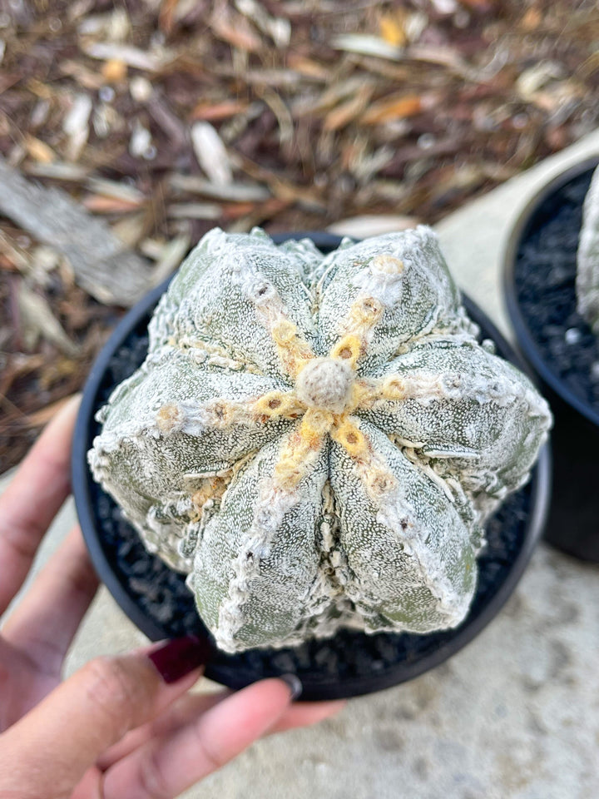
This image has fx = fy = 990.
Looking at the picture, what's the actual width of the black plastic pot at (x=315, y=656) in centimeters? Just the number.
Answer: 13.2
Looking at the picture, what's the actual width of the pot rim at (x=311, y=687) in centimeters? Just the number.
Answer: 13.8
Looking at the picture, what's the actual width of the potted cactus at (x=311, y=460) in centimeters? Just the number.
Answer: 11.5
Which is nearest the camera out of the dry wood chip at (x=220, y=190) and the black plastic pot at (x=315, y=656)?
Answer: black plastic pot
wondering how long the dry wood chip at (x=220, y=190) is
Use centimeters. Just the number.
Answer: 4.3
